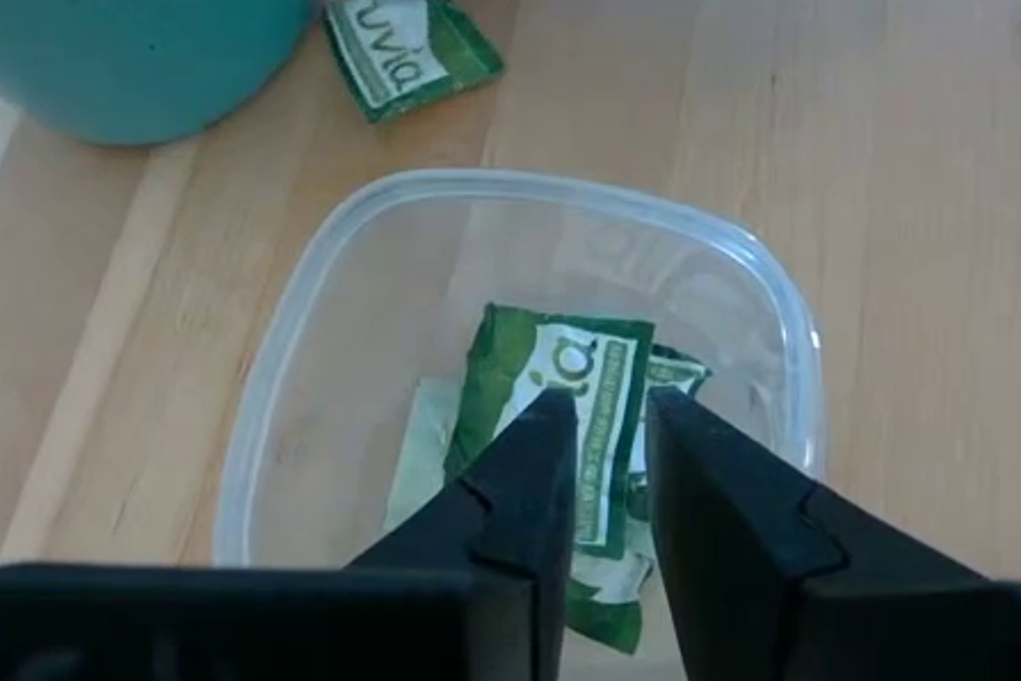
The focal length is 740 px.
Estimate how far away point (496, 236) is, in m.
0.18
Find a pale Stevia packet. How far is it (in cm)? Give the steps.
Position in the image: (412, 49)
Opposite edges: (341, 66), (470, 19)
Span in pixels = sqrt((470 - 341)^2 + (66 - 19)^2) = 137 px
True span: about 3.7 cm
Depth = focal length * true span / span in pixels = 740 * 3.7 / 137 = 20.0 cm
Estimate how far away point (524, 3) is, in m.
0.20
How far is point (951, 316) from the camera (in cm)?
15.8
